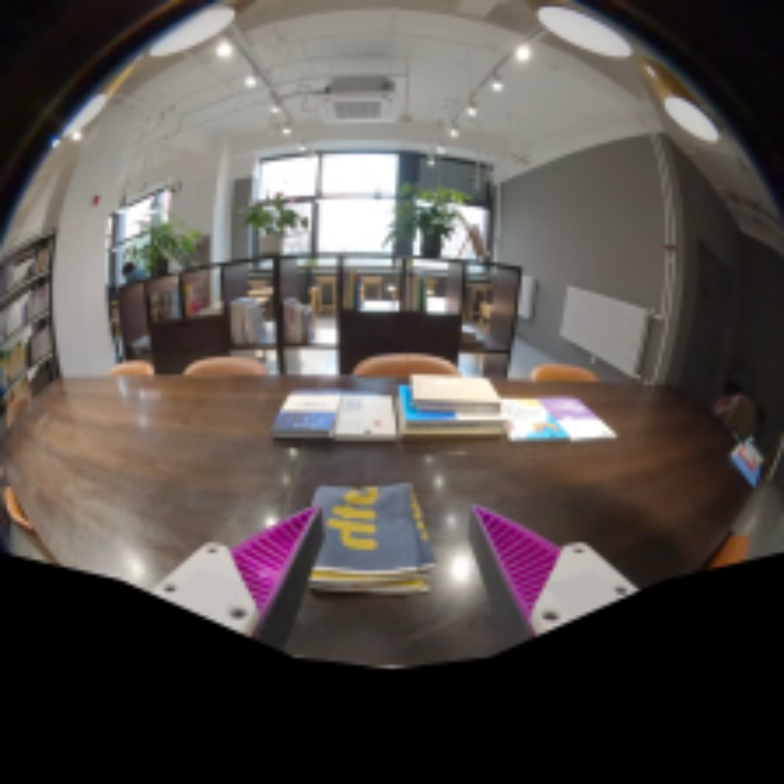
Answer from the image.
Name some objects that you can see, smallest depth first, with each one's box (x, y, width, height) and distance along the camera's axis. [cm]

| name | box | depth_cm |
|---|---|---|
| book | [308, 483, 126, 112] | 42.5 |
| book | [399, 385, 105, 49] | 73.2 |
| book | [273, 392, 67, 46] | 75.8 |
| book | [332, 396, 67, 45] | 78.4 |
| book | [410, 374, 90, 39] | 79.3 |
| book | [500, 399, 70, 42] | 82.5 |
| book | [539, 396, 77, 45] | 82.7 |
| orange chair | [186, 357, 80, 21] | 107.9 |
| orange chair | [354, 354, 108, 24] | 113.8 |
| orange chair | [532, 364, 66, 18] | 119.1 |
| green potted plant | [126, 217, 77, 59] | 146.3 |
| green potted plant | [385, 182, 81, 77] | 159.1 |
| green potted plant | [245, 192, 63, 64] | 168.9 |
| white radiator | [560, 287, 91, 91] | 251.8 |

